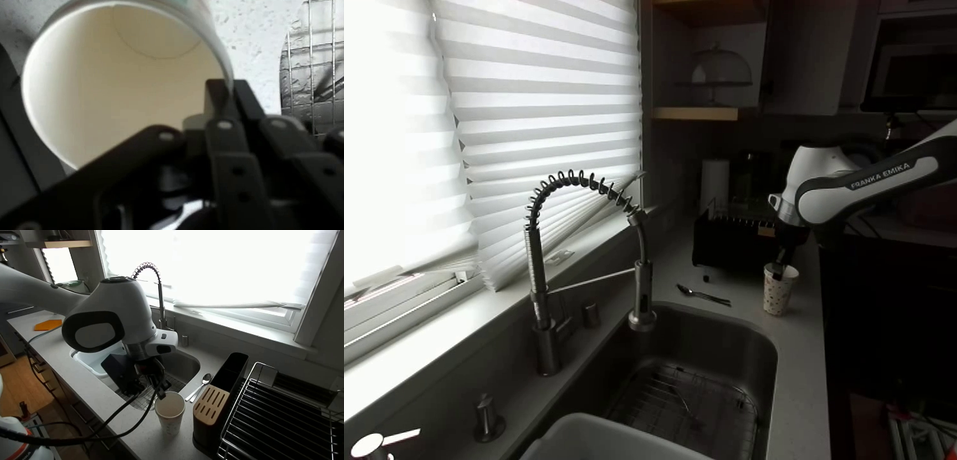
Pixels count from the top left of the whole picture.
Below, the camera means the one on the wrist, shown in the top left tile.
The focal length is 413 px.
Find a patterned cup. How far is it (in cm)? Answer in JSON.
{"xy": [119, 94], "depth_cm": 22.7}
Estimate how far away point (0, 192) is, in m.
0.215
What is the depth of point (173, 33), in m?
0.268
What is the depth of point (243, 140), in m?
0.118
